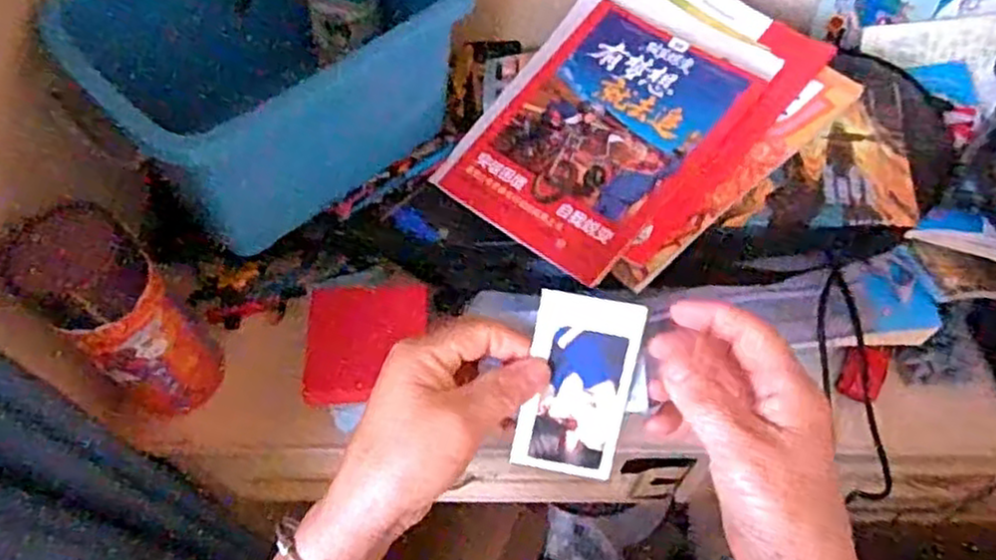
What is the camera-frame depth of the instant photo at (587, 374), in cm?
36.7
